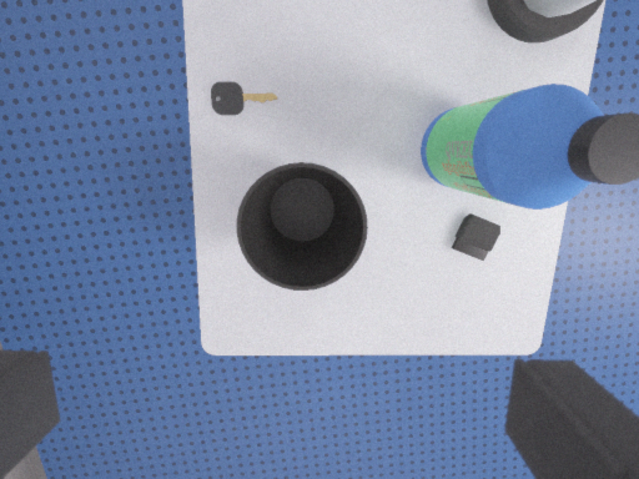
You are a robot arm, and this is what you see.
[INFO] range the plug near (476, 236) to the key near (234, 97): 9.4 inches
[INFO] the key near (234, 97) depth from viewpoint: 11.8 inches
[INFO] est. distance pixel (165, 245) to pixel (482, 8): 13.0 inches
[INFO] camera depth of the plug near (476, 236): 13.1 inches
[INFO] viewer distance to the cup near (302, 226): 12.9 inches
